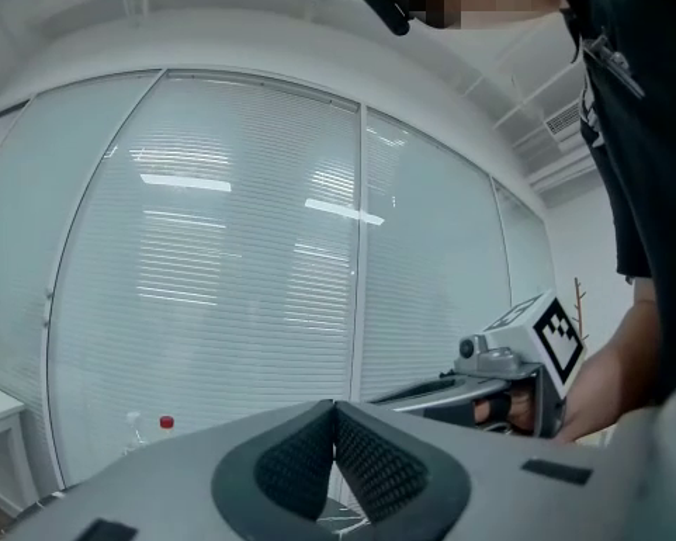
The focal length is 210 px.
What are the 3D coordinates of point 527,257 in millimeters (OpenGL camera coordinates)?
(1554, 147, -1427)

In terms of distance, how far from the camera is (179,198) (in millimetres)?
642

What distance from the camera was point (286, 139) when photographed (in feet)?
2.83

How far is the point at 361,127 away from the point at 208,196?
840mm

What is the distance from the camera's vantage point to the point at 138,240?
0.56 meters

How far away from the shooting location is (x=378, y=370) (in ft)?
2.41

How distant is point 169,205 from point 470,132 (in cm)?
217.6

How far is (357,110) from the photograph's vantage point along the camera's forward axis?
107.3 cm

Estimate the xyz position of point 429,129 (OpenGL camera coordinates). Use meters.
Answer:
(0.608, 0.958, -1.264)

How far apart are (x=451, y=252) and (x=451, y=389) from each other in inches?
41.65

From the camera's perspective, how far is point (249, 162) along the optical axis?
773mm

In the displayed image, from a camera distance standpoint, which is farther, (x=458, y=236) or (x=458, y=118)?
(x=458, y=118)

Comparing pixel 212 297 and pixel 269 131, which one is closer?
pixel 212 297

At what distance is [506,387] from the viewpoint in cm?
11.2

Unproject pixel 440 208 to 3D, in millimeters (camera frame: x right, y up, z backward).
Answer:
(556, 346, -1094)

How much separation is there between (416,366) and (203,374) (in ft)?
2.62

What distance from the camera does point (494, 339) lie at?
0.16 meters

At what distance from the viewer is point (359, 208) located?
0.89 m

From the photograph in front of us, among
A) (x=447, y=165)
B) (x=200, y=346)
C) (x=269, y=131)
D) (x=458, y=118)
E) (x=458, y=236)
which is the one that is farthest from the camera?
(x=458, y=118)

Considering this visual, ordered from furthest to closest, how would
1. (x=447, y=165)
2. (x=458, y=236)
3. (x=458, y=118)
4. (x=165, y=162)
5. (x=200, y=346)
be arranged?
1. (x=458, y=118)
2. (x=447, y=165)
3. (x=458, y=236)
4. (x=165, y=162)
5. (x=200, y=346)

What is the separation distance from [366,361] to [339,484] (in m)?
0.48

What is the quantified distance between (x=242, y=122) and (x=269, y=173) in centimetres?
31.6

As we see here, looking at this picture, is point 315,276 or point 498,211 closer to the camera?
point 315,276
